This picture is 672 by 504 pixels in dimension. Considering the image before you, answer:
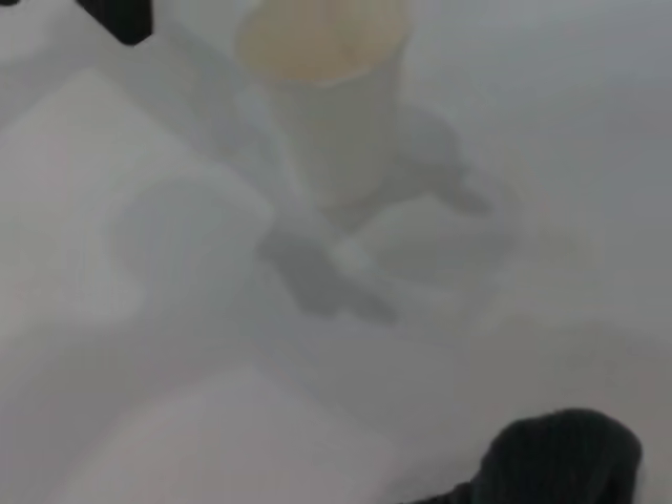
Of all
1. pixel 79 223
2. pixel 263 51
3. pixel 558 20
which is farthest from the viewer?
pixel 558 20

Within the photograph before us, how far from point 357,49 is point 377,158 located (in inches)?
1.96

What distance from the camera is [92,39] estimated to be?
43.5cm

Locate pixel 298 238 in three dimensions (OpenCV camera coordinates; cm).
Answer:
(-2.2, -0.7, 31.2)

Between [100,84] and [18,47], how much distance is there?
86mm

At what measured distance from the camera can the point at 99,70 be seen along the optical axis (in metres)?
0.413

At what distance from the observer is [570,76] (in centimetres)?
35.7

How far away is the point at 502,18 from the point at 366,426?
0.272 meters

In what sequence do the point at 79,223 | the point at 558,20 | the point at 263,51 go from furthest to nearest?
the point at 558,20 > the point at 79,223 > the point at 263,51

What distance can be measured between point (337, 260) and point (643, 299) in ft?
0.438

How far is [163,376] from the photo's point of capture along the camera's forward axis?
0.276 meters

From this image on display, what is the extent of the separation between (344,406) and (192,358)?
0.072 m

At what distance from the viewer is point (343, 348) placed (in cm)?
27.3

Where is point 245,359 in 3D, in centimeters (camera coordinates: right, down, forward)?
(-4.2, 4.6, 27.6)

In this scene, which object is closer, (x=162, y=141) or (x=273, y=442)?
(x=273, y=442)

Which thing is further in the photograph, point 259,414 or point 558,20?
point 558,20

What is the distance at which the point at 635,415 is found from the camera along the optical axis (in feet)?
0.793

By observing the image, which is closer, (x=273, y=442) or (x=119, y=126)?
(x=273, y=442)

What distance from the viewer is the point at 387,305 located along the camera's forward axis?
283 mm

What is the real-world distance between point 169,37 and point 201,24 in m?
0.023

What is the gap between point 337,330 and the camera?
10.98 inches

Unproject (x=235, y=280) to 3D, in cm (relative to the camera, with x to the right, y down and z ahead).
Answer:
(-5.1, 1.3, 30.1)

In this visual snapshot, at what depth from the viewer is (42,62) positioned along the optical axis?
0.426 meters
